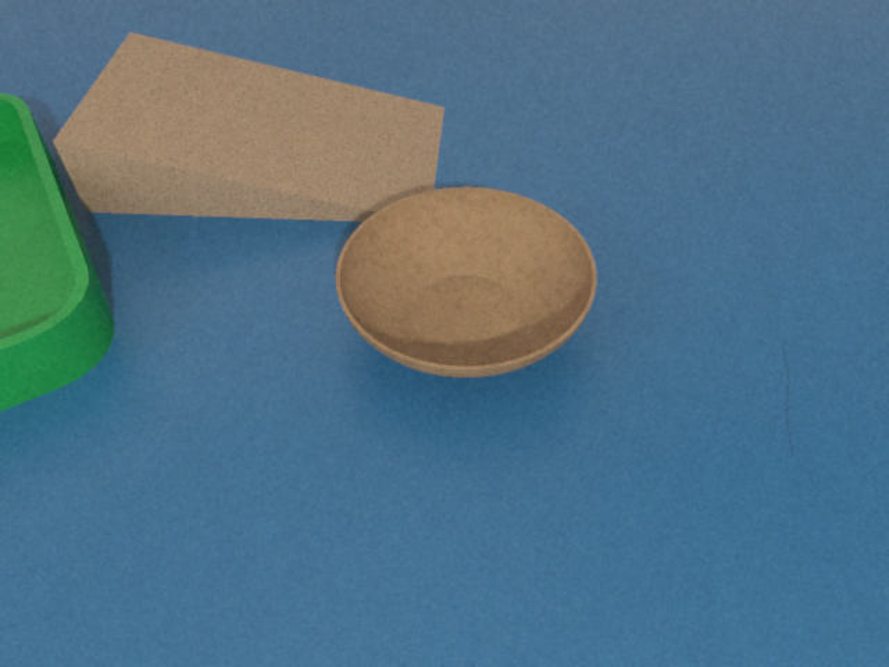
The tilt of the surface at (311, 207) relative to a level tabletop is 90 degrees.
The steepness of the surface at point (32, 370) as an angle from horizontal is 90 degrees.
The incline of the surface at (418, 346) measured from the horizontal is 30 degrees.
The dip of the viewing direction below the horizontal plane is 49 degrees.
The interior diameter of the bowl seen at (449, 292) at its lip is 96 millimetres.
